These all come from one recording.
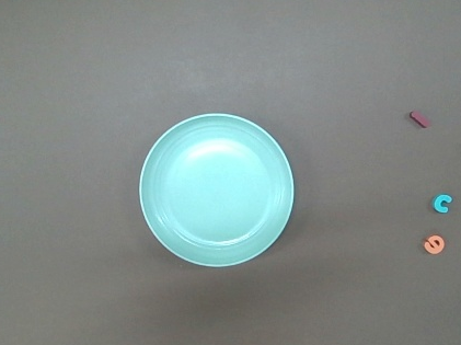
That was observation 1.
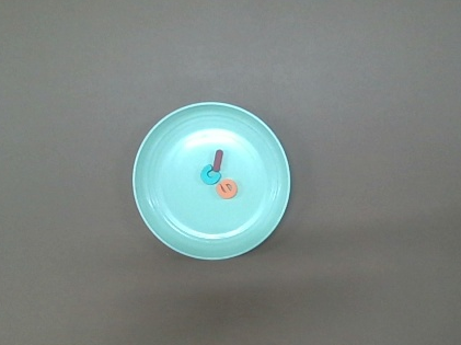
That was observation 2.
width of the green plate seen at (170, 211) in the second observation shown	0.20 m.
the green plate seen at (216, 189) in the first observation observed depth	0.56 m.
